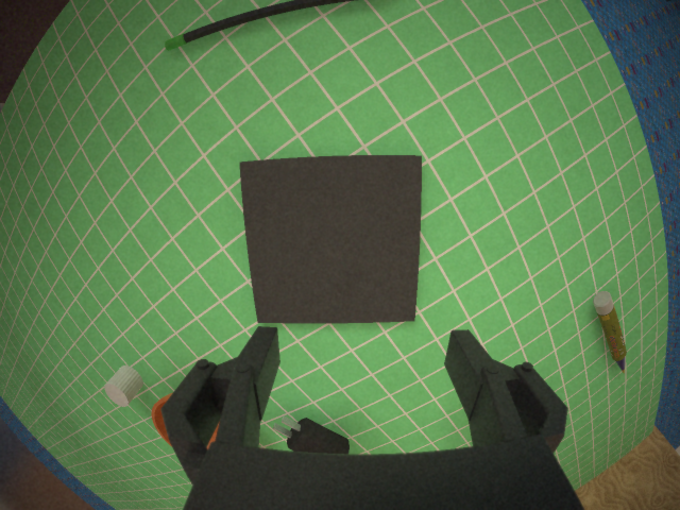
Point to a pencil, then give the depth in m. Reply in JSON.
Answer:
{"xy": [244, 19], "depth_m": 0.139}

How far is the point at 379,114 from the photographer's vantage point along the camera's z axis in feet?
0.531

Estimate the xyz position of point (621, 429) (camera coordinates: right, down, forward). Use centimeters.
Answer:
(38.5, 23.9, 25.5)

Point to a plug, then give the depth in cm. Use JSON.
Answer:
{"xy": [311, 437], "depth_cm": 21.1}

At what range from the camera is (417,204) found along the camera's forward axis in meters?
0.173

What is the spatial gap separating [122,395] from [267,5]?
0.310 m

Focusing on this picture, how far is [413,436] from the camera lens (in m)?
0.238

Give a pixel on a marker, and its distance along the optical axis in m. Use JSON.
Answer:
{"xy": [611, 327], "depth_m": 0.185}

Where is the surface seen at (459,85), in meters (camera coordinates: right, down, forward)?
(0.070, -0.099, 0.154)

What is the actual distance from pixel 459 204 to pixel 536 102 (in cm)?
8.7

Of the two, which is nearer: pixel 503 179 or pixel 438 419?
pixel 503 179

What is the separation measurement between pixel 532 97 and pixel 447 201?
0.299ft

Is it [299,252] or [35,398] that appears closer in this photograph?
[299,252]

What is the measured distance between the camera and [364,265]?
185mm

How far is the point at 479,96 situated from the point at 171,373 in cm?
30.5

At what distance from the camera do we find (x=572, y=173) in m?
0.166

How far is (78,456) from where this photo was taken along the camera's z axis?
0.308 m

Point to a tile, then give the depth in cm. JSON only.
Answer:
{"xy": [334, 237], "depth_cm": 18.0}

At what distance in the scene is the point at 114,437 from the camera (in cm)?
26.9

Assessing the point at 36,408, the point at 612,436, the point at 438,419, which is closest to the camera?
the point at 438,419

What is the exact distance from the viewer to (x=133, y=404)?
0.243 metres

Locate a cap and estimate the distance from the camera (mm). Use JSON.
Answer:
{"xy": [123, 386], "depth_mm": 205}
